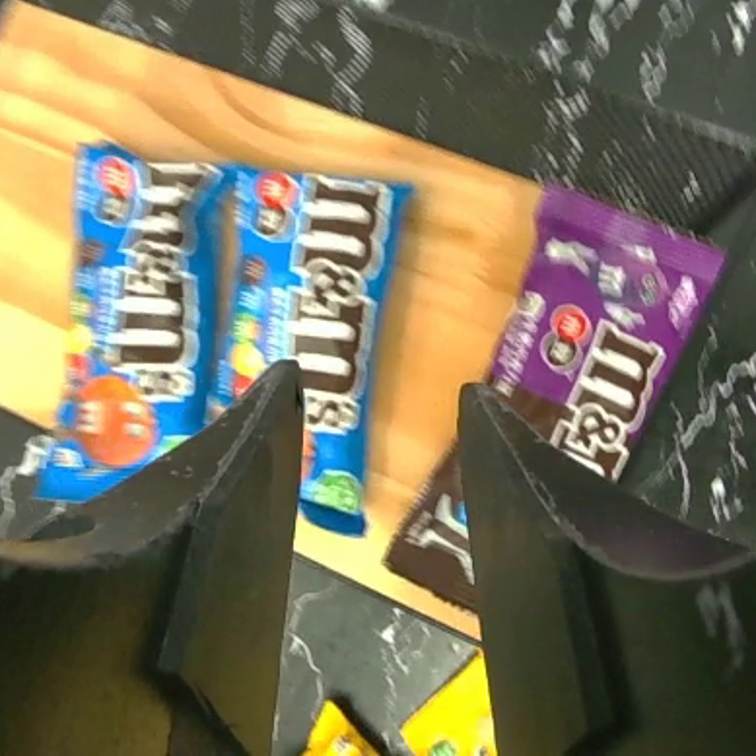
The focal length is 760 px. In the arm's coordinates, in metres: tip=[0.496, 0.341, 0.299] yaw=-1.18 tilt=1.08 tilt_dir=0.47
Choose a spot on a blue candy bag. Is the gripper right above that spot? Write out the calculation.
Blue candy bag: at (319, 236)
Going straight down, the gripper lands at: (426, 421)
Error right in the image ≈ -0.031 m
Error up in the image ≈ 0.060 m
Image right, in the arm's axes = (cos(yaw), sin(yaw)) = (cos(-1.18), sin(-1.18)) = (0.381, -0.925)
Image up, in the arm's axes = (-sin(yaw), cos(yaw)) = (0.925, 0.381)
Move = error right × image right + error up × image up = -0.031 × (0.381, -0.925) + 0.060 × (0.925, 0.381) = (0.044, 0.052) m
New position = tip + move = (0.496, 0.341) + (0.044, 0.052) = (0.540, 0.393) m
Distance to move = √(0.044² + 0.052²) = 0.068 m
Lined up (within 0.02 m)? 0.068 ≥ 0.02, so no
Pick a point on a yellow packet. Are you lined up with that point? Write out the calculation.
Yellow packet: at (453, 725)
Going straight down, the gripper lands at: (426, 421)
Error right in the image ≈ -0.004 m
Error up in the image ≈ -0.150 m
Image right, in the arm's axes = (cos(yaw), sin(yaw)) = (cos(-1.18), sin(-1.18)) = (0.381, -0.925)
Image up, in the arm's axes = (-sin(yaw), cos(yaw)) = (0.925, 0.381)
Move = error right × image right + error up × image up = -0.004 × (0.381, -0.925) + (-0.150) × (0.925, 0.381) = (-0.140, -0.053) m
New position = tip + move = (0.496, 0.341) + (-0.140, -0.053) = (0.356, 0.288) m
Distance to move = √((-0.140)² + (-0.053)²) = 0.150 m
Lined up (within 0.02 m)? 0.150 ≥ 0.02, so no
